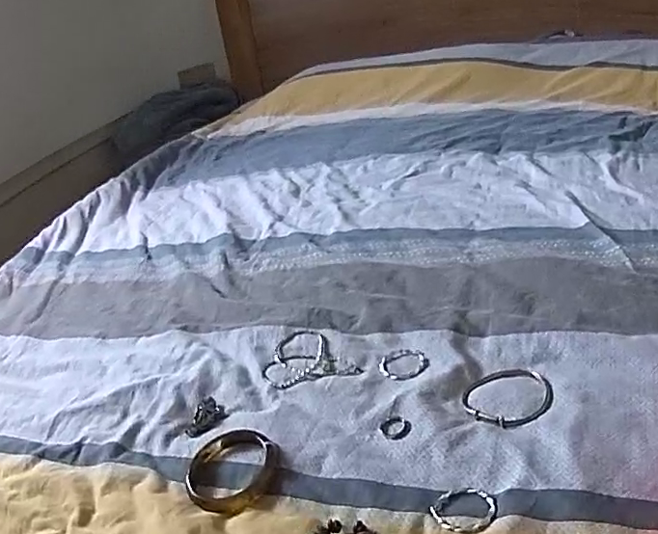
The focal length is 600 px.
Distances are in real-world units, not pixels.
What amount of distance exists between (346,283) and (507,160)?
0.47m

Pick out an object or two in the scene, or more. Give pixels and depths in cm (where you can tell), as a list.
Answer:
- wooden headboard [502,1]: 170.8 cm
- brown bangle [232,504]

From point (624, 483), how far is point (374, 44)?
5.985 feet

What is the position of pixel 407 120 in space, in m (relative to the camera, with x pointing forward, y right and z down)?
(1.334, 0.166, -0.339)

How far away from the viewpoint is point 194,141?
1652 millimetres

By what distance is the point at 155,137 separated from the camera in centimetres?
207.7

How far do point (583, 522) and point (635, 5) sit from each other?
5.747 ft

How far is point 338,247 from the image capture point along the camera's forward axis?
2.572ft

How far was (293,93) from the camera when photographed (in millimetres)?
1695

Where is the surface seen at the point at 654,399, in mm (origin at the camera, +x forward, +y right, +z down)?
(392, 244, 93)

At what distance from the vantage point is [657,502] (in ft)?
1.03

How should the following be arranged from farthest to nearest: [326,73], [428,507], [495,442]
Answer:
[326,73] > [495,442] > [428,507]

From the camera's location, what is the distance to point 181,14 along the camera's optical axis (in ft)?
7.02

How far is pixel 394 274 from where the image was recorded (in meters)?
0.67

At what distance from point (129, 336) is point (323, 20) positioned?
1.57 metres

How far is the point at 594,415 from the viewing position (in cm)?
39.6

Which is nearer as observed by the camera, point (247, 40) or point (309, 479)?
point (309, 479)

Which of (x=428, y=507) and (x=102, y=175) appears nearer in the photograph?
(x=428, y=507)
